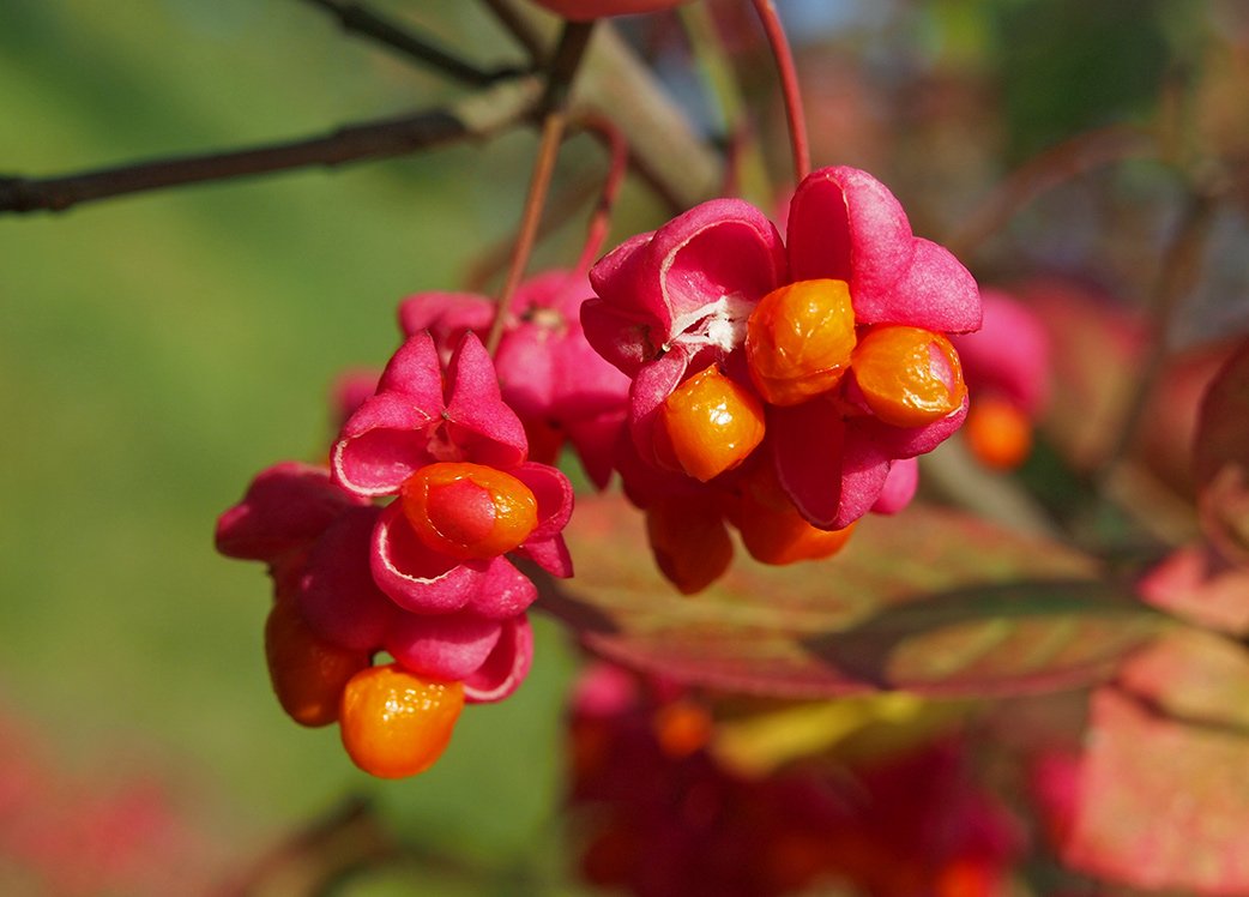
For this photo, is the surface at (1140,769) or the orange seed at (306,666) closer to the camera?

The orange seed at (306,666).

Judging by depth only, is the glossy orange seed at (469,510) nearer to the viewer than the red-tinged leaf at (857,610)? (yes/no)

Yes.

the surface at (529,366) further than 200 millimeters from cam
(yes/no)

No.

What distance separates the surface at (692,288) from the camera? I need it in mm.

92 millimeters.

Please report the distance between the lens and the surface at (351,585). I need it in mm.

95 millimeters.

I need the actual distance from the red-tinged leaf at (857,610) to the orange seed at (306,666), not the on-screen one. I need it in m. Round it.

0.04 meters.

